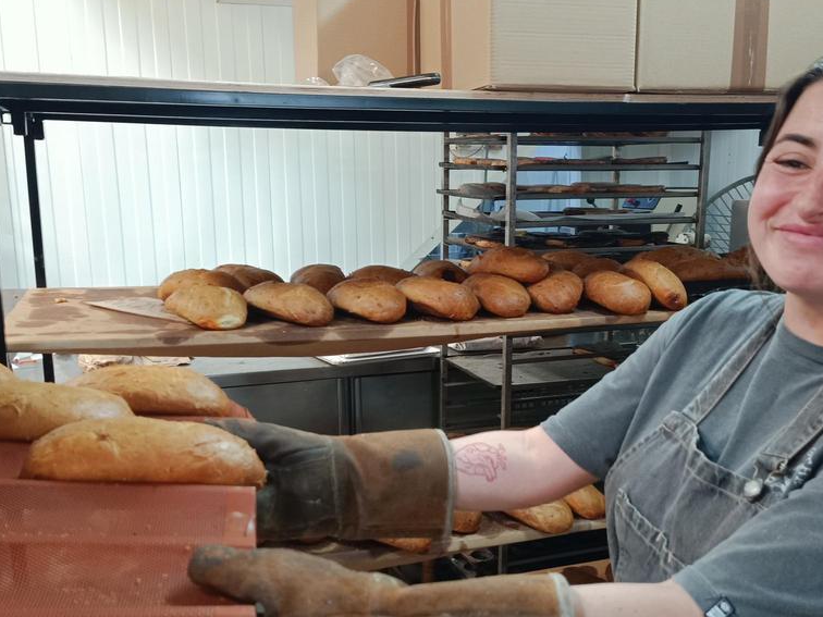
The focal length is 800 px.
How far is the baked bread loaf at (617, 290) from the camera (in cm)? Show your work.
Edges: (584, 279), (650, 306)
True span: about 21.9 cm
Span in the image = sqrt((650 - 584)^2 + (306 - 279)^2) = 71 px
Distance from the camera = focal length * true span / span in the image = 800 * 21.9 / 71 = 246.8 cm
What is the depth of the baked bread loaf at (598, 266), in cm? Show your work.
Edges: (572, 271), (617, 262)
True span: about 15.5 cm
Span in the image = sqrt((617 - 572)^2 + (271 - 262)^2) = 46 px
Distance from the camera = focal length * true span / span in the image = 800 * 15.5 / 46 = 269.6 cm
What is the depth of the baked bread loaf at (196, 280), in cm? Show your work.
Edges: (157, 290), (241, 282)
True span: about 25.2 cm
Span in the image = sqrt((241 - 157)^2 + (290 - 282)^2) = 84 px
Distance from the camera = focal length * true span / span in the image = 800 * 25.2 / 84 = 240.0 cm
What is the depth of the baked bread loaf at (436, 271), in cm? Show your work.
Edges: (414, 267), (467, 276)
True span: about 17.2 cm
Span in the image = sqrt((467 - 414)^2 + (276 - 267)^2) = 54 px
Distance from the camera = focal length * true span / span in the image = 800 * 17.2 / 54 = 254.8 cm
